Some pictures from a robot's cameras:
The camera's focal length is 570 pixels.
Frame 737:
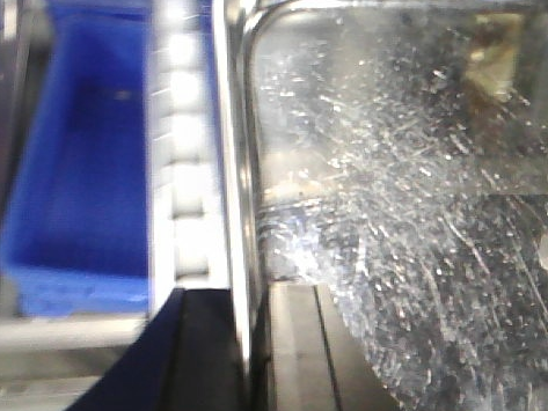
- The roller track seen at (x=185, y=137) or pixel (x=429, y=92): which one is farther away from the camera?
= roller track seen at (x=185, y=137)
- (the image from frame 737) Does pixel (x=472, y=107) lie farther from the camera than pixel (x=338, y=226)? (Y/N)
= Y
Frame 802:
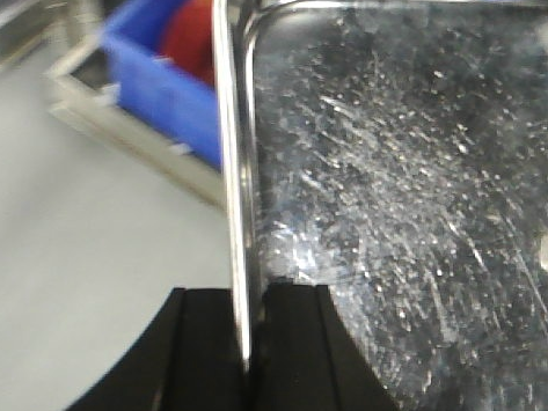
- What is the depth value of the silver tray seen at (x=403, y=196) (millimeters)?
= 153
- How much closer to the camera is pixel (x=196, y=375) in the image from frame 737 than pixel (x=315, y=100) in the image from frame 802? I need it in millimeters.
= 65
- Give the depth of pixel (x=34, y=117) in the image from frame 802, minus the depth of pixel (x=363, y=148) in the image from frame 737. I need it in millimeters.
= 941
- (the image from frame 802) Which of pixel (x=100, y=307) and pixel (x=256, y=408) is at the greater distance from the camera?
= pixel (x=100, y=307)
